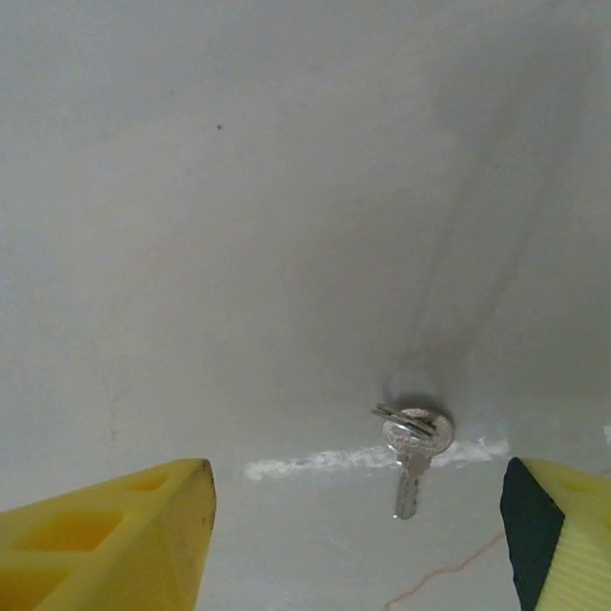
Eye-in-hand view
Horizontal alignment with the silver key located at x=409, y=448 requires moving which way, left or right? From what I can see, right.
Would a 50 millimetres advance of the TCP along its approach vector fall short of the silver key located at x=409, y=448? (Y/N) N
